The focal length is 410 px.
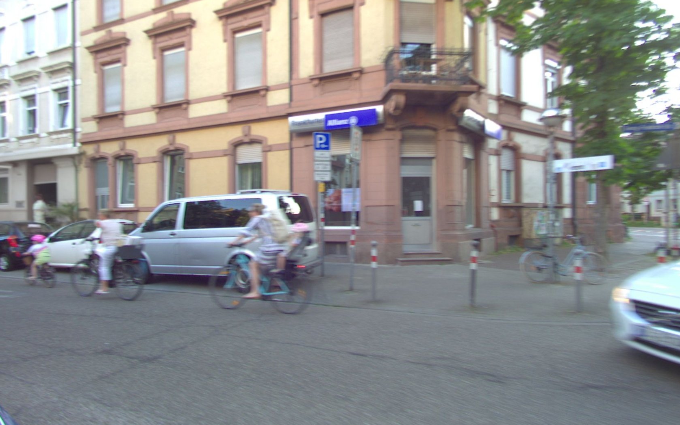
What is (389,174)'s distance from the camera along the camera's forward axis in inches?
451

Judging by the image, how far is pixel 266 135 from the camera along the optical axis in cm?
1316

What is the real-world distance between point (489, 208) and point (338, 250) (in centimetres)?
566

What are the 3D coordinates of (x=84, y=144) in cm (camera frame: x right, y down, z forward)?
(-1078, -279, 1656)

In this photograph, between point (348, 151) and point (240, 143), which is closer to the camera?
point (348, 151)

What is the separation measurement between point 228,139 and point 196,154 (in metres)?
1.44

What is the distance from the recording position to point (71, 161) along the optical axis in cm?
1706

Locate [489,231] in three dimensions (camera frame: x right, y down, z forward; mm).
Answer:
(4910, 606, 13666)

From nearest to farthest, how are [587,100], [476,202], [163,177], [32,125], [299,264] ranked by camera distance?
[299,264], [587,100], [476,202], [163,177], [32,125]

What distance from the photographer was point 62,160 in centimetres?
1721

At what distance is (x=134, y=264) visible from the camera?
23.7ft

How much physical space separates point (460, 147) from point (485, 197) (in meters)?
2.55

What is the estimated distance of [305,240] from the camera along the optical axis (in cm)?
614

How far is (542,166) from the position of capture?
16717mm

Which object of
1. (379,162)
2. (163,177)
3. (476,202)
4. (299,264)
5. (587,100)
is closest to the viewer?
(299,264)

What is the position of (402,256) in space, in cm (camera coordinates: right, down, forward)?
(172, 120, 1134)

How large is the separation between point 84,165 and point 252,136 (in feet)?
28.2

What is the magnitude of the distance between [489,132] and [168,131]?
11075 mm

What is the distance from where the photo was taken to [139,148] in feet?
50.7

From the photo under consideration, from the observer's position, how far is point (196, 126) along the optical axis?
14126 millimetres

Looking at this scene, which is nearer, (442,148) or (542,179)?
(442,148)

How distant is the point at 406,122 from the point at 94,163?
13.5 metres

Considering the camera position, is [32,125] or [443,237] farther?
[32,125]
